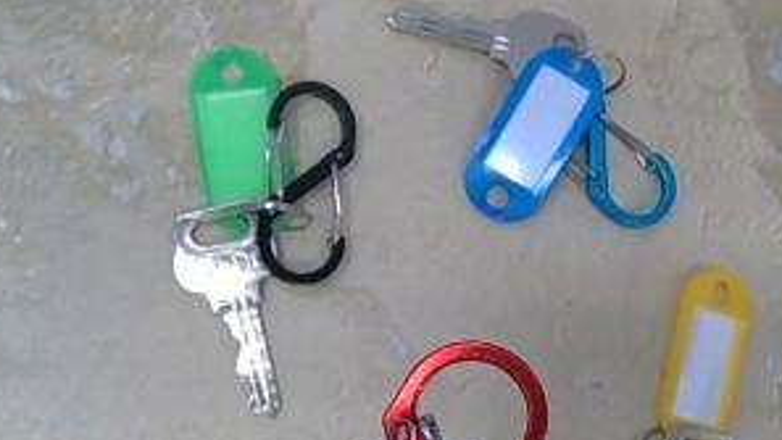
**Question:** Where would you grab the blue-tagged key seen at (551, 106), its right or left side, to pull it in toward the middle of the image?
**Answer:** Left.

**Question:** To find the blue-tagged key seen at (551, 106) in the image after spotting the black clip, should I look left or right?
**Answer:** Right.

**Question:** If one person said the black clip is left of the yellow-tagged key seen at (714, 309) and another said the yellow-tagged key seen at (714, 309) is left of the black clip, which claim would be right, the first claim or the second claim?
**Answer:** The first claim.

